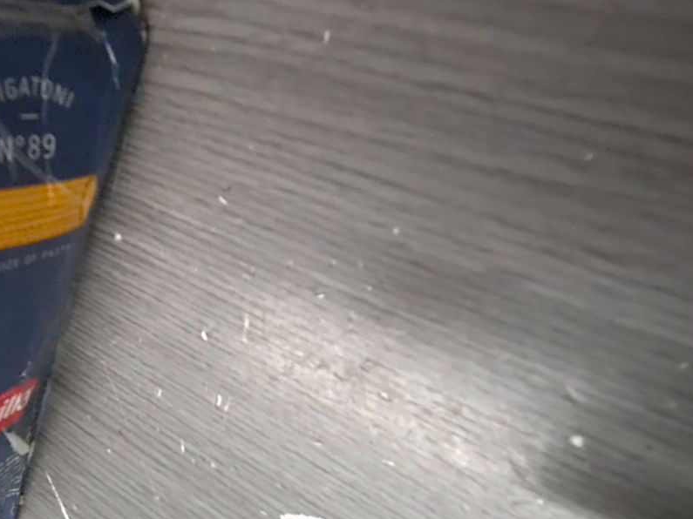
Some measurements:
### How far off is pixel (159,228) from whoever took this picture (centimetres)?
Somewhere near 14.5 cm.

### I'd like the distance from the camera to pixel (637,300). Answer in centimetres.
The depth is 10.8 cm.

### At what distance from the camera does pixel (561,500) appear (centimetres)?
11.9 cm, roughly.

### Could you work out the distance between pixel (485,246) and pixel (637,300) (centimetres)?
2.4 cm or so.

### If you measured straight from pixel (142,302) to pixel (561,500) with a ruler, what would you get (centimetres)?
It's about 10.6 cm.

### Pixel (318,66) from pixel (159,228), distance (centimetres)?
I'd say 5.5 cm.

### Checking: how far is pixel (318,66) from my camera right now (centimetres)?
Estimated at 12.1 cm.

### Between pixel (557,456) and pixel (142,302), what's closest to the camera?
Going with pixel (557,456).

